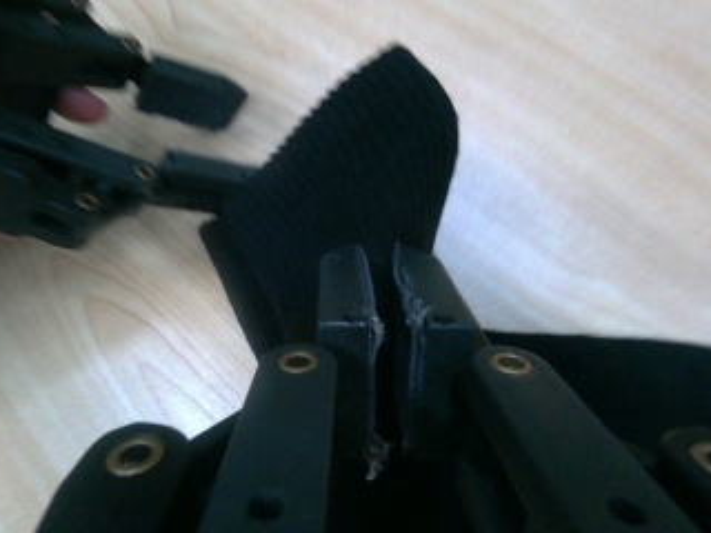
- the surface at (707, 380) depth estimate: 14 cm.
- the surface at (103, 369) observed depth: 18 cm.
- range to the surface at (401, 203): 12 cm.
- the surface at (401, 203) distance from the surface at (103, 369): 13 cm.
